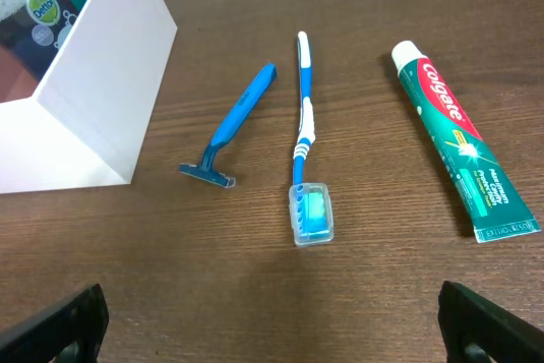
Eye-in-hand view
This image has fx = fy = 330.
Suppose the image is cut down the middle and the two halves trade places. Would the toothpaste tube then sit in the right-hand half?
No
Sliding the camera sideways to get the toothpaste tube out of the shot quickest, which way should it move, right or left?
Left
